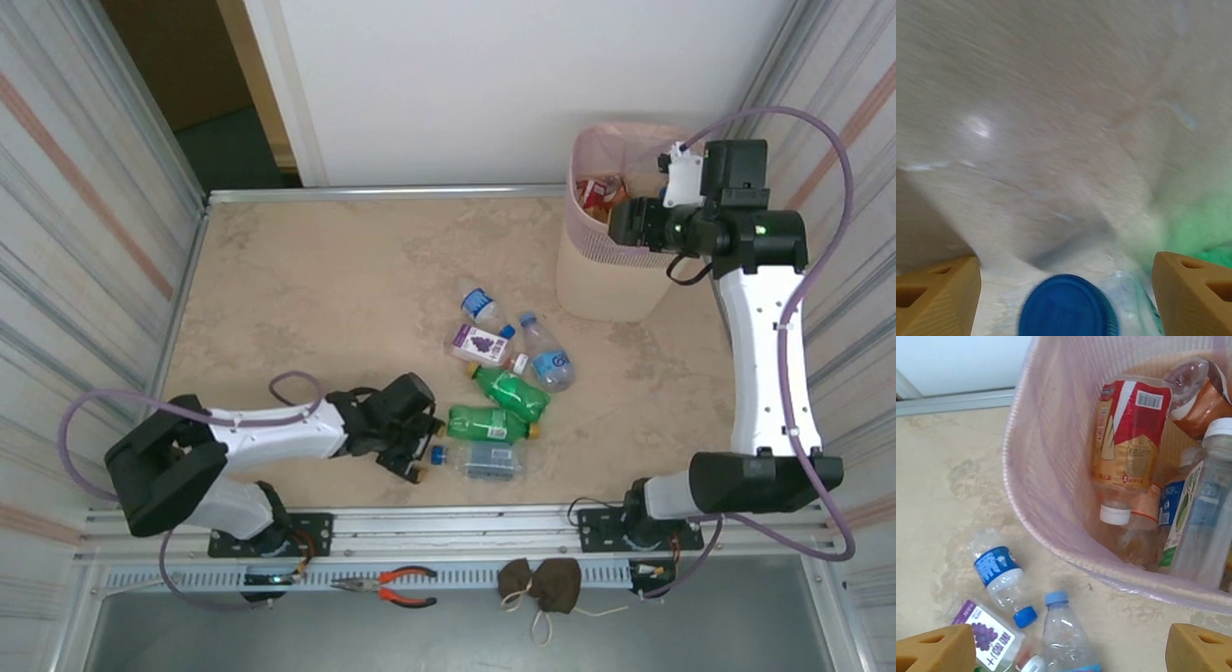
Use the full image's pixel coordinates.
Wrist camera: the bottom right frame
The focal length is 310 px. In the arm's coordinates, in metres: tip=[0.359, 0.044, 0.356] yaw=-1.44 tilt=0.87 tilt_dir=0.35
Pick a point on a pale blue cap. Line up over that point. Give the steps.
Pale blue cap: pixel (1056, 598)
Spot straight below the gripper: (1137, 647)
Offset right in the picture ≈ -0.099 m
Offset up in the picture ≈ 0.060 m
Picture right, in the arm's axes = (cos(yaw), sin(yaw)) = (cos(-1.44), sin(-1.44)) = (0.130, -0.991)
Picture up, in the arm's axes = (-sin(yaw), cos(yaw)) = (0.991, 0.130)
Move = offset right × picture right + offset up × picture up = -0.099 × (0.130, -0.991) + 0.060 × (0.991, 0.130) = (0.047, 0.106) m
New position = tip + move = (0.359, 0.044) + (0.047, 0.106) = (0.406, 0.150) m
Distance to move = √(0.047² + 0.106²) = 0.116 m
Already lined up (within 0.02 m)? 0.116 ≥ 0.02, so no
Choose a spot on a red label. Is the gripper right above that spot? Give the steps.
Red label: pixel (1130, 431)
Spot straight below the gripper: (1137, 647)
Offset right in the picture ≈ 0.018 m, after correcting for the viewing angle (in raw pixels, the point is left of the landing spot)
Offset up in the picture ≈ 0.169 m
Picture right, in the arm's axes = (cos(yaw), sin(yaw)) = (cos(-1.44), sin(-1.44)) = (0.130, -0.991)
Picture up, in the arm's axes = (-sin(yaw), cos(yaw)) = (0.991, 0.130)
Move = offset right × picture right + offset up × picture up = 0.018 × (0.130, -0.991) + 0.169 × (0.991, 0.130) = (0.170, 0.004) m
New position = tip + move = (0.359, 0.044) + (0.170, 0.004) = (0.529, 0.048) m
Distance to move = √(0.170² + 0.004²) = 0.170 m
Lined up (within 0.02 m)? 0.170 ≥ 0.02, so no
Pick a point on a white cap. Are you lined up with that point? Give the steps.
White cap: pixel (1230, 432)
Spot straight below the gripper: (1137, 647)
Offset right in the picture ≈ 0.100 m
Offset up in the picture ≈ 0.166 m
Picture right, in the arm's axes = (cos(yaw), sin(yaw)) = (cos(-1.44), sin(-1.44)) = (0.130, -0.991)
Picture up, in the arm's axes = (-sin(yaw), cos(yaw)) = (0.991, 0.130)
Move = offset right × picture right + offset up × picture up = 0.100 × (0.130, -0.991) + 0.166 × (0.991, 0.130) = (0.178, -0.078) m
New position = tip + move = (0.359, 0.044) + (0.178, -0.078) = (0.537, -0.034) m
Distance to move = √(0.178² + (-0.078)²) = 0.194 m
Lined up (within 0.02 m)? 0.194 ≥ 0.02, so no
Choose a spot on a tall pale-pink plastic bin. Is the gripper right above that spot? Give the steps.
Tall pale-pink plastic bin: pixel (1054, 447)
Spot straight below the gripper: (1137, 647)
Offset right in the picture ≈ -0.035 m
Offset up in the picture ≈ 0.134 m
Picture right, in the arm's axes = (cos(yaw), sin(yaw)) = (cos(-1.44), sin(-1.44)) = (0.130, -0.991)
Picture up, in the arm's axes = (-sin(yaw), cos(yaw)) = (0.991, 0.130)
Move = offset right × picture right + offset up × picture up = -0.035 × (0.130, -0.991) + 0.134 × (0.991, 0.130) = (0.128, 0.052) m
New position = tip + move = (0.359, 0.044) + (0.128, 0.052) = (0.487, 0.096) m
Distance to move = √(0.128² + 0.052²) = 0.138 m
Lined up (within 0.02 m)? 0.138 ≥ 0.02, so no
